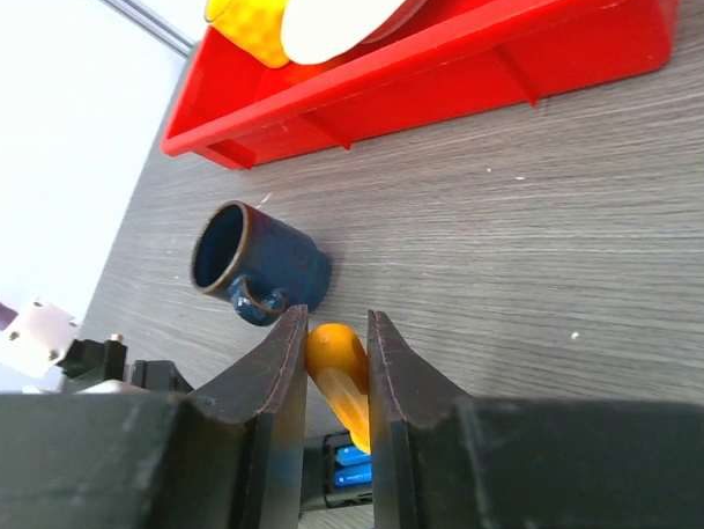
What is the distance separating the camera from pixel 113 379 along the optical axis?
154mm

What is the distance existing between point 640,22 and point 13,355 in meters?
0.261

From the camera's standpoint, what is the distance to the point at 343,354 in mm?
128

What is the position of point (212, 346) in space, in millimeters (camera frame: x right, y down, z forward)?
(-126, 74, 405)

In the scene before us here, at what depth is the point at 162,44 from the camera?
32.16 inches

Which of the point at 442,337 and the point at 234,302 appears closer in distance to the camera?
the point at 442,337

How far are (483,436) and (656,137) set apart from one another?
0.220m

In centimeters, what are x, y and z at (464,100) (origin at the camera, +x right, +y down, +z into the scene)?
(6.5, -9.6, 26.4)

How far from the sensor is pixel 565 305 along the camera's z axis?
0.206m

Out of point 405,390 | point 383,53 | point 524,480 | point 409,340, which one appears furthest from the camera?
point 409,340

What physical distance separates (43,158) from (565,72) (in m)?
0.771

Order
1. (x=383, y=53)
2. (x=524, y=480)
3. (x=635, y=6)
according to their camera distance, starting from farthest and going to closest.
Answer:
(x=383, y=53)
(x=635, y=6)
(x=524, y=480)

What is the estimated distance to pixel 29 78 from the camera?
68.7cm

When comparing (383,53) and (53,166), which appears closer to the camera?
(383,53)

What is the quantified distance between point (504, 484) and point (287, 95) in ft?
0.970

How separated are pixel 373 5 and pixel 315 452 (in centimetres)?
33.4

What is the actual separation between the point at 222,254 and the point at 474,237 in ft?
0.571

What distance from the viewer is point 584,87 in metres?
0.236

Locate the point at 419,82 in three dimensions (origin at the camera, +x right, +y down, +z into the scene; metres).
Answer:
(0.037, -0.101, 0.252)

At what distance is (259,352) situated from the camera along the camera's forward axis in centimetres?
10.3

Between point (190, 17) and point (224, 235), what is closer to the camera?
point (224, 235)

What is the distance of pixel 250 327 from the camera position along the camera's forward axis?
374 mm

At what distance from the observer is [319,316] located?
0.319 meters
